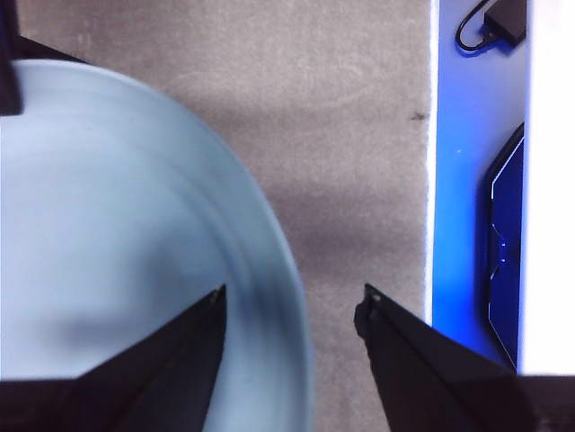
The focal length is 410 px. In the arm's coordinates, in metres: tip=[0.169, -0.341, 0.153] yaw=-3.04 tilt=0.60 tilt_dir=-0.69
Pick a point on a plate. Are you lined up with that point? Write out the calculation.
Plate: pixel (132, 213)
Where the gripper would land if it went straight down: (398, 274)
Offset right in the picture ≈ -0.082 m
Offset up in the picture ≈ 0.034 m
Picture right, in the arm's axes = (cos(yaw), sin(yaw)) = (cos(-3.04), sin(-3.04)) = (-0.995, -0.101)
Picture up, in the arm's axes = (-sin(yaw), cos(yaw)) = (0.101, -0.995)
Move = offset right * picture right + offset up * picture up = -0.082 * (-0.995, -0.101) + 0.034 * (0.101, -0.995) = (0.085, -0.026) m
Goal = tip + move = (0.169, -0.341) + (0.085, -0.026) = (0.254, -0.367) m
Distance to move = sqrt(0.085^2 + (-0.026)^2) = 0.089 m
Lined up (within 0.02 m)? 0.089 >= 0.02, so no
